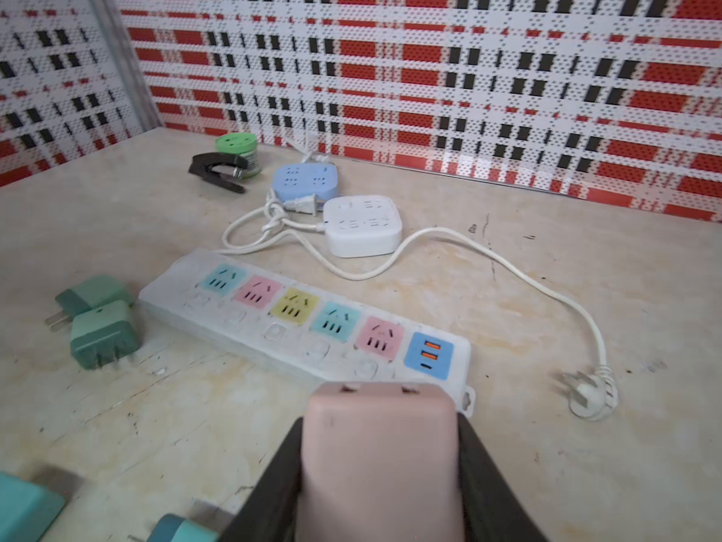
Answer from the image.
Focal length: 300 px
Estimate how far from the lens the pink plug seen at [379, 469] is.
about 7.5 cm
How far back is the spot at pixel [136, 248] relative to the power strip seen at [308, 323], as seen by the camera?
about 12.8 cm
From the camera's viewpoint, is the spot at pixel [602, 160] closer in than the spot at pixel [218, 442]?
no
